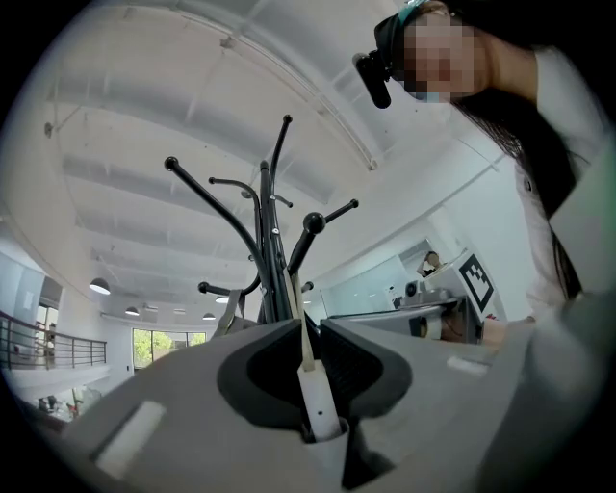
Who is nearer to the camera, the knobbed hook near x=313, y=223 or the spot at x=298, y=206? the knobbed hook near x=313, y=223
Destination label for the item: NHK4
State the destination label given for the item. NHK4
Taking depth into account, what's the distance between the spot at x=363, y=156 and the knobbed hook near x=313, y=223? 2.68 meters
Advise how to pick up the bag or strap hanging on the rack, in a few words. Grasp the strap and lift it off the hook.
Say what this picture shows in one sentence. A fisheye view from a gripper shows a dark coat rack with knobbed hooks in a bright white indoor space, with a person wearing head-mounted gear at the upper right.
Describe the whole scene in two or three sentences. A dark metal coat rack with ball-tipped arms stands in the middle of a bright room with a white ceiling. A person with long dark hair and a device on their head leans in at the upper right, near a black-and-white marker. A railing, hanging lamps and a window with greenery outside appear on the left.
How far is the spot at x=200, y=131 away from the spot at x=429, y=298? 2.65 meters
